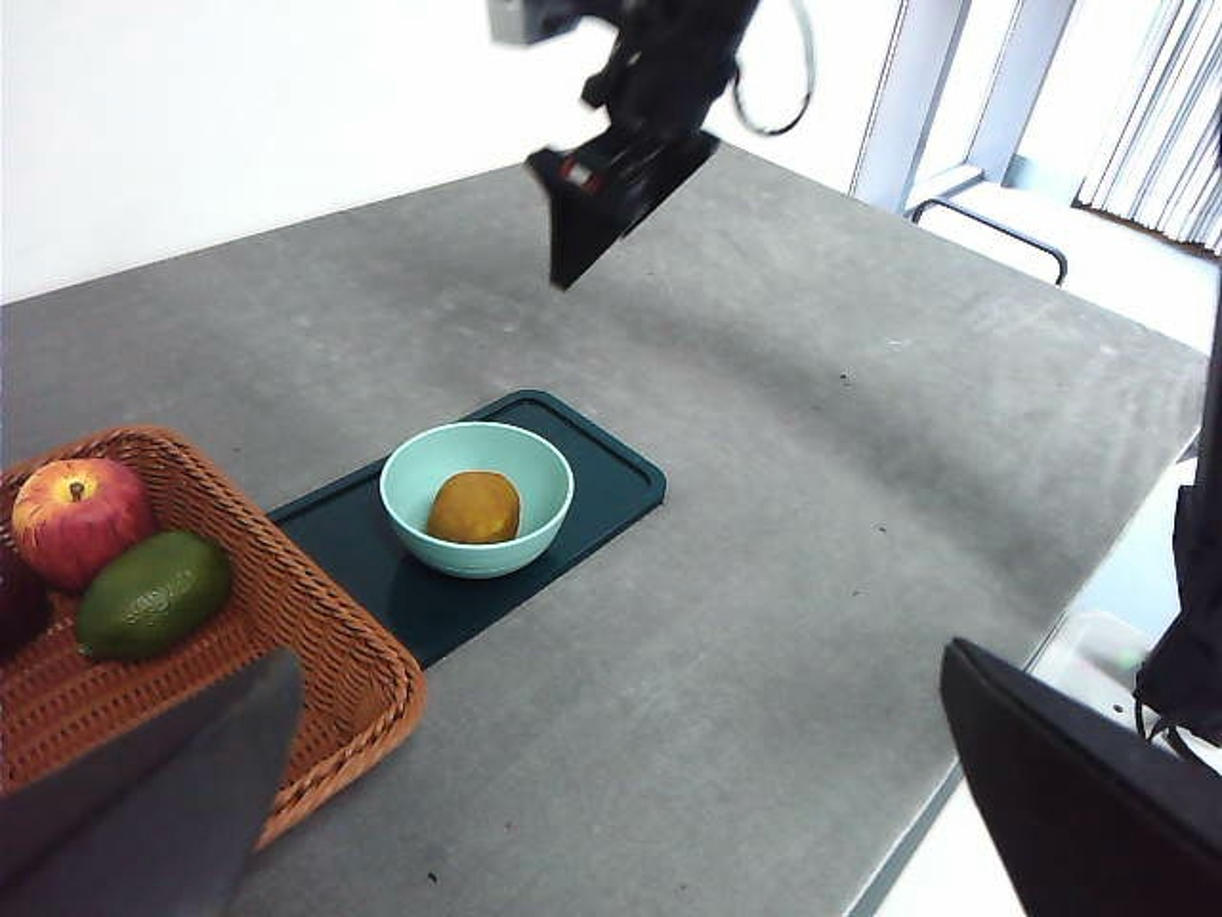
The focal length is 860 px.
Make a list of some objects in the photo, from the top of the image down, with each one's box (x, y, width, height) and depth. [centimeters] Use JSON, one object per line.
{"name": "dark green tray", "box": [271, 390, 395, 277], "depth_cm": 58.7}
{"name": "light green bowl", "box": [380, 422, 195, 157], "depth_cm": 58.3}
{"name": "brown wicker basket", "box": [0, 428, 426, 418], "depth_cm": 44.6}
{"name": "red apple", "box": [11, 458, 146, 134], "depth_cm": 46.5}
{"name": "brown round fruit", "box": [426, 472, 93, 72], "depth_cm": 54.5}
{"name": "green avocado", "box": [76, 531, 155, 130], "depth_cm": 45.8}
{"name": "dark purple fruit", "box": [0, 543, 50, 116], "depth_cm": 46.0}

